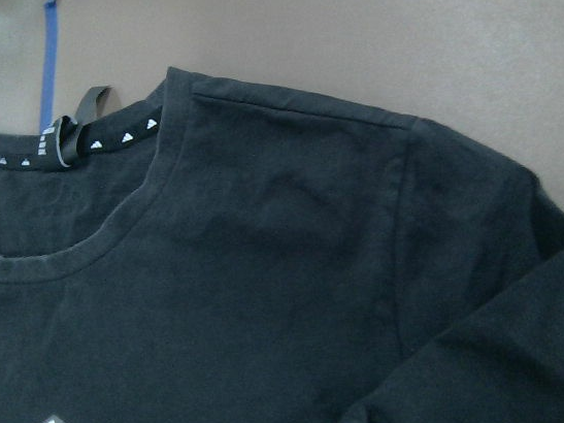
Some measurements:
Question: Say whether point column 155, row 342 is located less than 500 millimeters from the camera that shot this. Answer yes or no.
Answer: yes

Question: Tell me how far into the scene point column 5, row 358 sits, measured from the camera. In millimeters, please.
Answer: 282 millimeters

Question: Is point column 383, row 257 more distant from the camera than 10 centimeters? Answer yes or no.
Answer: yes

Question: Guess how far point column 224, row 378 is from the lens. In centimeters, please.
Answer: 23.6 centimeters

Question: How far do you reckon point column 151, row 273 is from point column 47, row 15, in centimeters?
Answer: 21.3 centimeters

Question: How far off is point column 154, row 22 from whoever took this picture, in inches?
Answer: 12.4 inches

